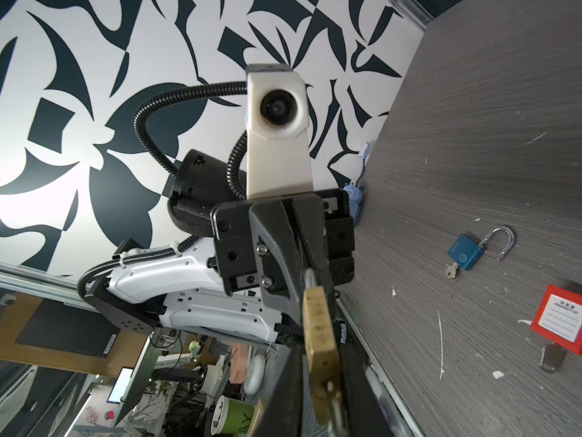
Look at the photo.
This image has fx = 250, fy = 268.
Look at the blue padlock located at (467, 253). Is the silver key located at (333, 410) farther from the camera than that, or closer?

closer

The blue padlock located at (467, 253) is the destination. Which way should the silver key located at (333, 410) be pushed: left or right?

right

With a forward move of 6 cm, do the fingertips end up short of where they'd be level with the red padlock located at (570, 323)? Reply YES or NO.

YES

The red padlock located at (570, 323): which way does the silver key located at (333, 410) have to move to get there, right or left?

right

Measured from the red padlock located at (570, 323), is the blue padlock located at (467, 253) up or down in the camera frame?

up

